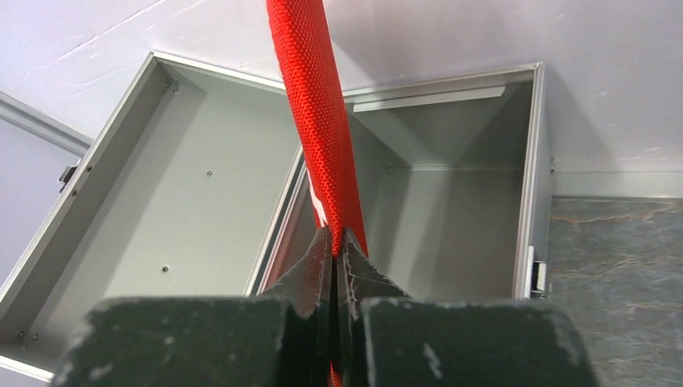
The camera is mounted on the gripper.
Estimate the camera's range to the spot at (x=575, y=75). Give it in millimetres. 208 millimetres
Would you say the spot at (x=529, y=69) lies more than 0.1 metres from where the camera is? Yes
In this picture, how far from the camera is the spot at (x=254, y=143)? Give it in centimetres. 31.3 centimetres
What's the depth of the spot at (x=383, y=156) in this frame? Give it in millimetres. 340 millimetres
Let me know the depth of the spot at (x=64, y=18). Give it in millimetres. 295 millimetres
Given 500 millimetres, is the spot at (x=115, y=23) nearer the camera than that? Yes
